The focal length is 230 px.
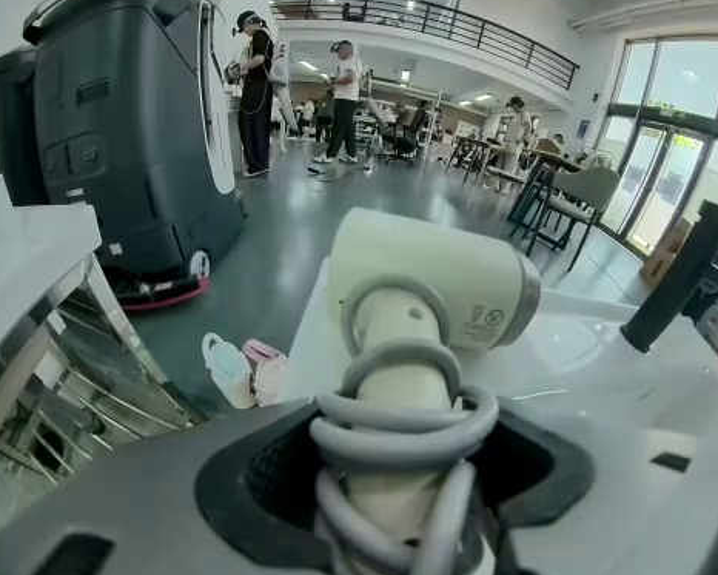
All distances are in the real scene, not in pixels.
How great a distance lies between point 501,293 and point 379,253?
0.241 ft

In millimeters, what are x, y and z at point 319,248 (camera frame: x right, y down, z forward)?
(-190, -184, 1112)

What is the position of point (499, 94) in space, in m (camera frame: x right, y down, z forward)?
(2.744, -4.026, 3.347)

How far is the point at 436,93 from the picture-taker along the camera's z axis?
3812 millimetres

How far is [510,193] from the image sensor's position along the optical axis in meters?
2.936

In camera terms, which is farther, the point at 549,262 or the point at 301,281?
the point at 549,262

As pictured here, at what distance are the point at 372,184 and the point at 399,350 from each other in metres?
2.354

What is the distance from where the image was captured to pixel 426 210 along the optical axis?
1.813m

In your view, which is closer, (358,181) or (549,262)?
(549,262)

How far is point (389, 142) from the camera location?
339.4 centimetres

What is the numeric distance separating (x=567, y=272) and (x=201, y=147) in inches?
88.49

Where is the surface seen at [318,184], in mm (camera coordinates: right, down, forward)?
(-378, -908, 1964)

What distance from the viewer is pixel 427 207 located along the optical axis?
1.897 m

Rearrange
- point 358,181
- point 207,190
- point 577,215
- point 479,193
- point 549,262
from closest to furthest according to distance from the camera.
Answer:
point 207,190
point 577,215
point 549,262
point 358,181
point 479,193

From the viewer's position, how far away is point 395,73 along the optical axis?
364.1 centimetres

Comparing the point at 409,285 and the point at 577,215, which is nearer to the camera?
the point at 409,285

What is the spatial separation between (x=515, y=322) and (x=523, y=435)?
0.083m

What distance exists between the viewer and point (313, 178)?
210.9 cm

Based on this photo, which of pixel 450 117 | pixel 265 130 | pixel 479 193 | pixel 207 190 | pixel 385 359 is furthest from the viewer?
pixel 450 117

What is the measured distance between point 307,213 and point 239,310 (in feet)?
2.865

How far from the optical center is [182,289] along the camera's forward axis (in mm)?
695

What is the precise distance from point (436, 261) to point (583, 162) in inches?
206.32

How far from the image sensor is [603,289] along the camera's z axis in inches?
47.00
